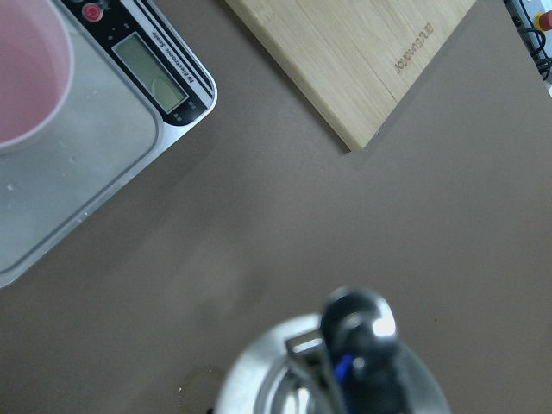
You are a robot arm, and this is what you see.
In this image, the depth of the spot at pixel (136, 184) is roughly 0.290 meters.
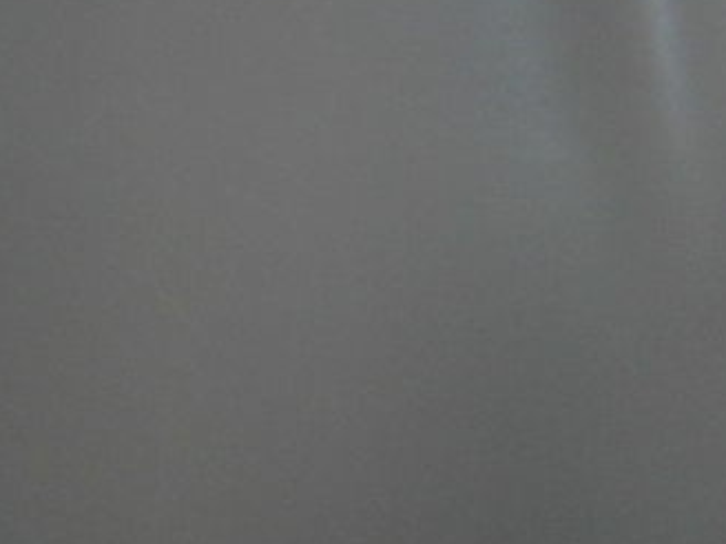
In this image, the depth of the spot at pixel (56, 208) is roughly 0.436 meters.
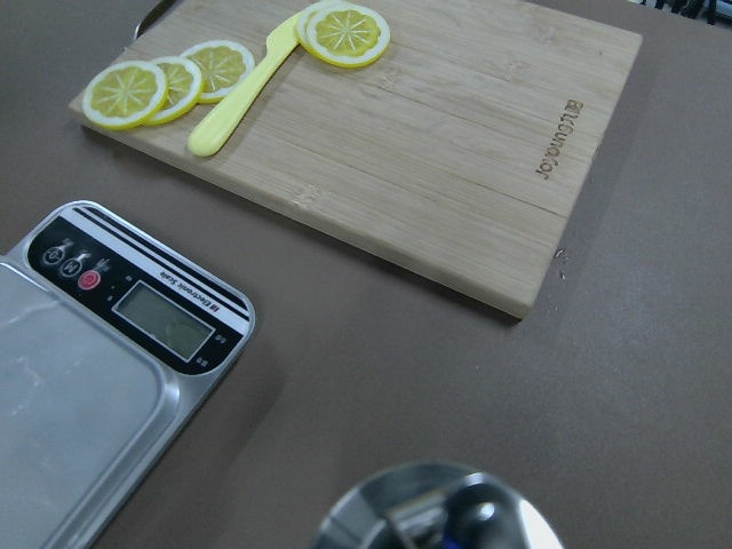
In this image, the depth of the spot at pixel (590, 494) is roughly 0.250 meters.
